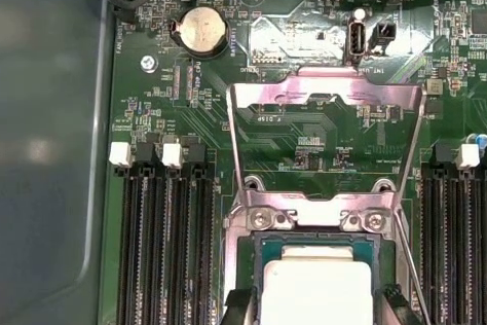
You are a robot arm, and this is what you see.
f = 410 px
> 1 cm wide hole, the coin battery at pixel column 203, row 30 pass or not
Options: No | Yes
No
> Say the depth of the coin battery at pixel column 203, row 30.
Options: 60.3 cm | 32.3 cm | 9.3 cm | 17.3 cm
17.3 cm
